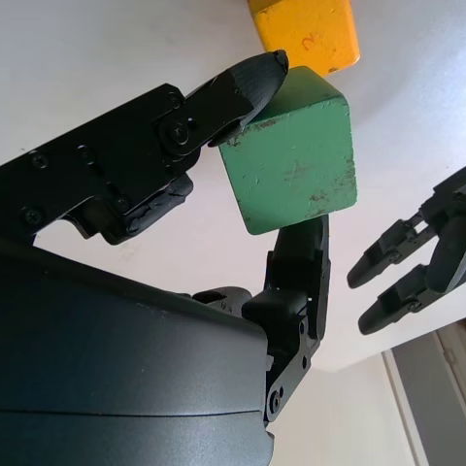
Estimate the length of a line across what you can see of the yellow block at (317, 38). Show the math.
Physical size ~ 5.2 cm
Endpoints: (261, 38), (357, 38)
Size in pixels = 357 - 261 = 96 px
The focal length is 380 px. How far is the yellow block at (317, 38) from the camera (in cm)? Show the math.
Depth = focal length * physical size / size in pixels = 380 * 5.2 / 96 = 20.6 cm
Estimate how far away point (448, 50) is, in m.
0.307
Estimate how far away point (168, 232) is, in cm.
48.5
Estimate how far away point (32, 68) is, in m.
0.307
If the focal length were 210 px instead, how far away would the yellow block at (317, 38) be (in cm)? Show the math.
Depth = focal length * physical size / size in pixels = 210 * 5.2 / 96 = 11.4 cm
